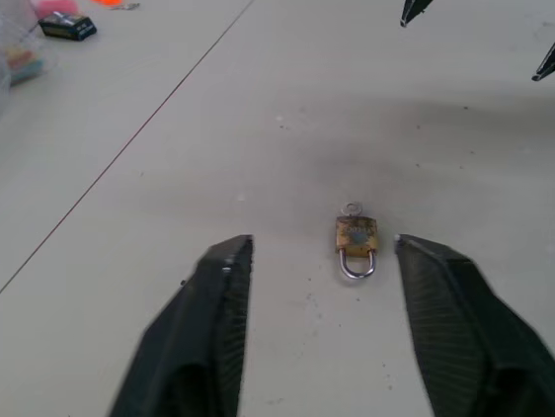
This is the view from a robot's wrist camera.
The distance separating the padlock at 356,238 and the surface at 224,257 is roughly 14.9 cm.
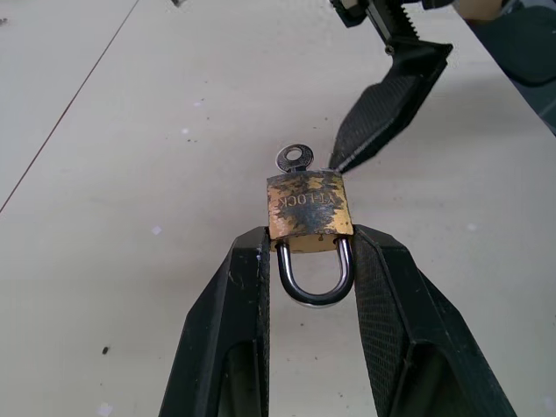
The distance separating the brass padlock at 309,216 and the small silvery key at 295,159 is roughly 2.4 cm.
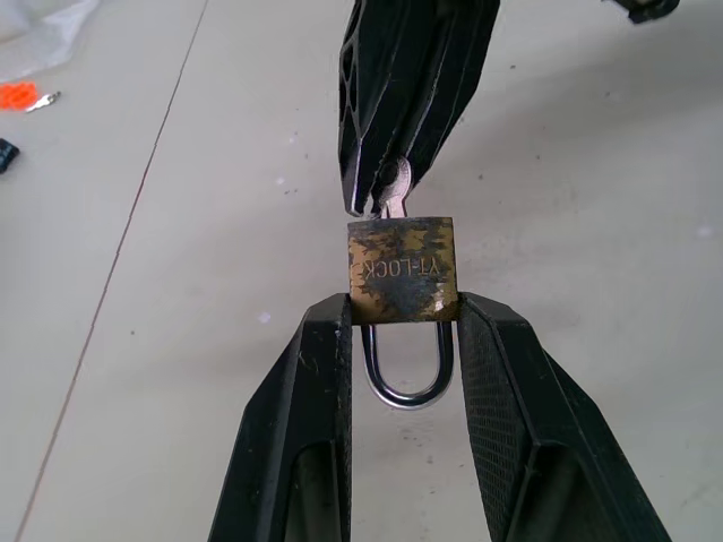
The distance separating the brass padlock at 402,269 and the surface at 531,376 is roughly 3.7 cm.
